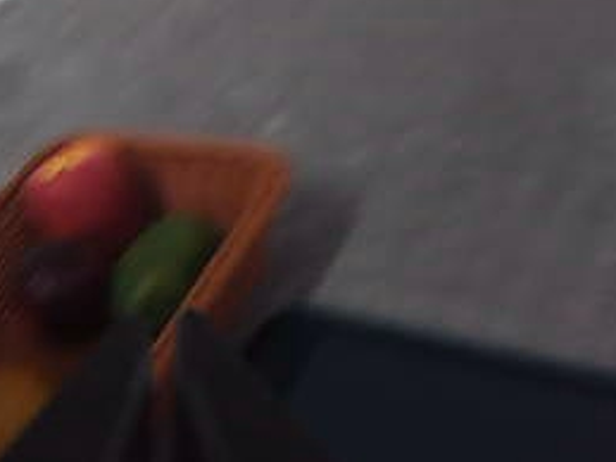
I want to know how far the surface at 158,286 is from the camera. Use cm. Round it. 58cm from the camera.
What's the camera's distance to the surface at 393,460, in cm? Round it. Close to 53cm.
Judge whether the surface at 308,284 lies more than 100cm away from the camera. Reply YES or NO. NO
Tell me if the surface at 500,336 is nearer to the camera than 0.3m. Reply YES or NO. NO
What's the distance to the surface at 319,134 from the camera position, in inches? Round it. Close to 29in.
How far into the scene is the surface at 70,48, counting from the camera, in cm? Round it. Approximately 94cm.
